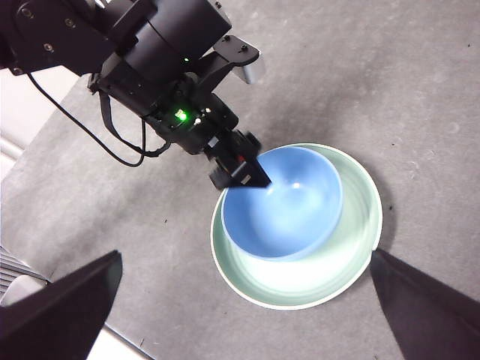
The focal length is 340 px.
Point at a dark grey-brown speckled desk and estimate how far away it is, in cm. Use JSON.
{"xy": [390, 83], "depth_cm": 44.4}
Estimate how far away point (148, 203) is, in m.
0.51
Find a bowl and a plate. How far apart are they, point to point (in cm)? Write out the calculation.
Bowl: at (289, 202), depth ≈ 41.1 cm
Plate: at (352, 240), depth ≈ 36.2 cm
Offset across the image ≈ 7.1 cm
Depth offset = 41.1 - 36.2 = 4.9 cm
Straight-line distance = √(offset across the image² + depth offset²) = √(7.1² + 4.9²) = 8.6 cm
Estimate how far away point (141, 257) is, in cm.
47.1
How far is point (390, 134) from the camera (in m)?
0.41
